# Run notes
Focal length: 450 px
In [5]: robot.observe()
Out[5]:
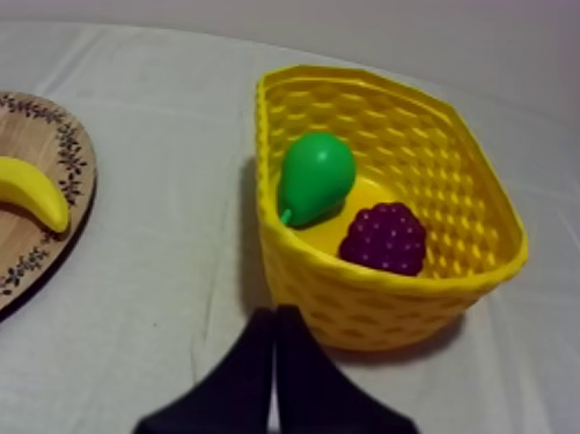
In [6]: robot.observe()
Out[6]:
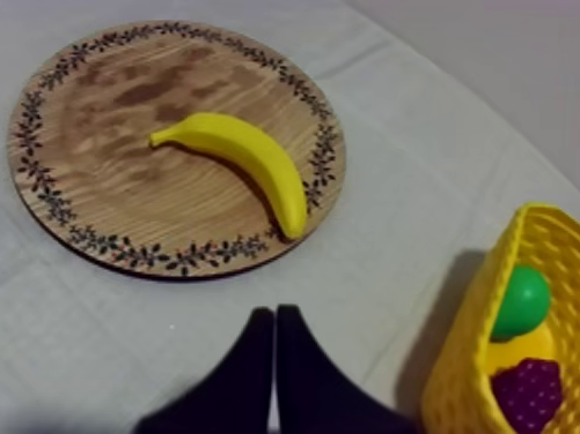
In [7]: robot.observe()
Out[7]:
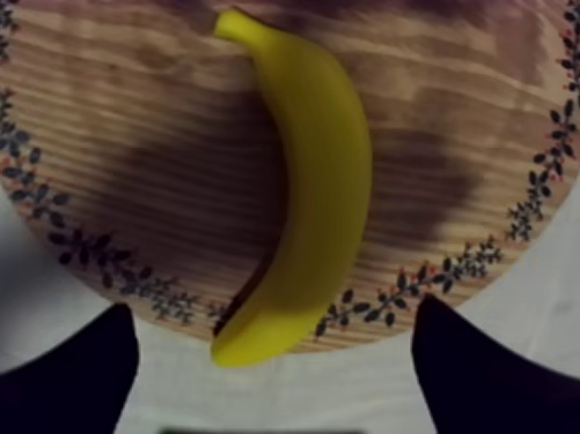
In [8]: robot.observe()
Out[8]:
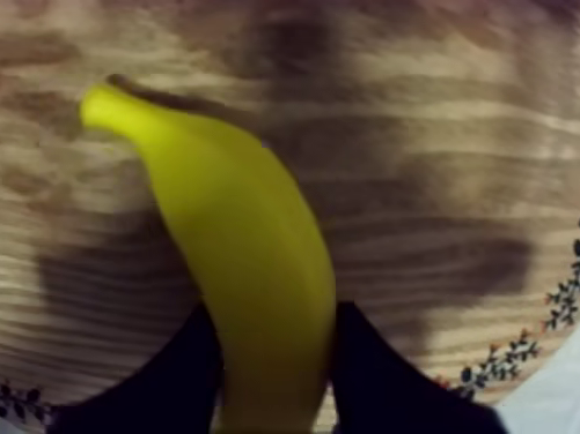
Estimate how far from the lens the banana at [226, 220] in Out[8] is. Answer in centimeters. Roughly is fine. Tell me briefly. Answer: Looks like 10cm.
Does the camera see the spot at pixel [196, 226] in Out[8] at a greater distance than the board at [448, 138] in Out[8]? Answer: No
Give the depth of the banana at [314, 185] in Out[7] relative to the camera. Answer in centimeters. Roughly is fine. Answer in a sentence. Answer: The camera is 16cm from the banana at [314, 185] in Out[7].
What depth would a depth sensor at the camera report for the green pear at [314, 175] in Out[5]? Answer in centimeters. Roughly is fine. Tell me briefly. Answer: 35cm.
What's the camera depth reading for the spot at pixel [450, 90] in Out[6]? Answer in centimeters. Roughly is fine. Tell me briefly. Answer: Looks like 56cm.
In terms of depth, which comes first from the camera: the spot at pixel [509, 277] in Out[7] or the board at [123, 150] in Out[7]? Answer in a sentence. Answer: The nearer one is the board at [123, 150] in Out[7].
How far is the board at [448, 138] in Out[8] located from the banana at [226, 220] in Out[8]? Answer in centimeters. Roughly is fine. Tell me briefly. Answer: Roughly 7cm.
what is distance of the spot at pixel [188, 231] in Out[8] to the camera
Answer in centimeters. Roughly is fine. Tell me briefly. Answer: Roughly 10cm.
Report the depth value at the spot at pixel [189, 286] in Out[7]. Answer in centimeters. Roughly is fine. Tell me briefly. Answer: About 20cm.
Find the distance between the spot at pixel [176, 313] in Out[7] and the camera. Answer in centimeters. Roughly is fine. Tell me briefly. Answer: Looks like 20cm.
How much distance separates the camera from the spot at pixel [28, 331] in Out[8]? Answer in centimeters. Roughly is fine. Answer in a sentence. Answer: That's 13cm.
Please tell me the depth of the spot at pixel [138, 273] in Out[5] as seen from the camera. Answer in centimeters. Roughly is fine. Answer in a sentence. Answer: It's about 30cm away.
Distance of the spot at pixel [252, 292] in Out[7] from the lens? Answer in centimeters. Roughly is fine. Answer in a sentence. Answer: The camera is 20cm from the spot at pixel [252, 292] in Out[7].
